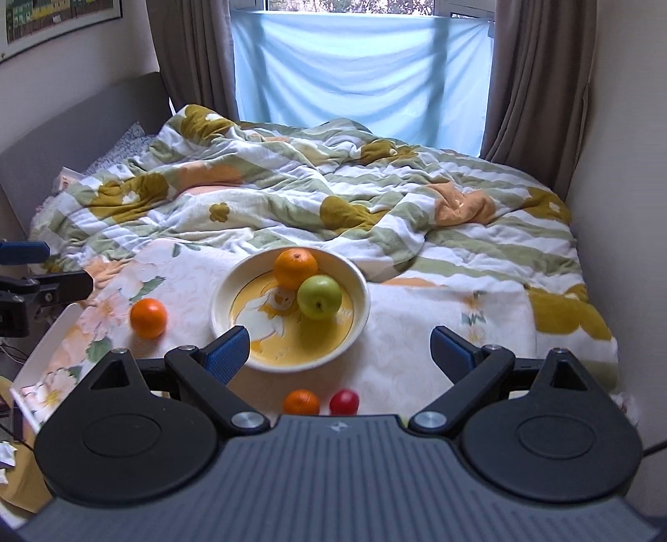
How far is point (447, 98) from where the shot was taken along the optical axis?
4.154 feet

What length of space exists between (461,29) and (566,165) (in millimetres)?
749

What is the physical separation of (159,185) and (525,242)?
1191 millimetres

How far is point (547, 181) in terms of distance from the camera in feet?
3.79

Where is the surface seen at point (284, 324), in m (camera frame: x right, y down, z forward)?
(-0.065, 0.085, 0.377)

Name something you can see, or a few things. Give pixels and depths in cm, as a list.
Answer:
- green apple (319, 297): 35.5 cm
- floral cloth (417, 325): 37.8 cm
- rumpled striped flower quilt (292, 188): 93.4 cm
- cream bowl (221, 292): 38.5 cm
- red fruit (344, 401): 28.6 cm
- loose orange (148, 318): 34.0 cm

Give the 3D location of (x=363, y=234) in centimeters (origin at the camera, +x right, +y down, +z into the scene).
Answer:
(5.9, -4.9, 70.2)

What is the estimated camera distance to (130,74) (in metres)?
1.17

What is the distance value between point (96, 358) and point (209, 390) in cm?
41.7

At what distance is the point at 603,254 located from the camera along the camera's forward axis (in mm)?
737

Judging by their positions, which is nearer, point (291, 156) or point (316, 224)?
point (316, 224)

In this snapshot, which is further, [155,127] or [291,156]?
[155,127]

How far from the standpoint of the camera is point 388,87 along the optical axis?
1315 millimetres

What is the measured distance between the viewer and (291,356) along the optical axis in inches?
13.44

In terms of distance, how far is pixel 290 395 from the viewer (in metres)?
0.29

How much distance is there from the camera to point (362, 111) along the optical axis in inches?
56.18

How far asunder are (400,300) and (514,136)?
113.1 centimetres

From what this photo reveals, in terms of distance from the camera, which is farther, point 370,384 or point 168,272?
point 168,272
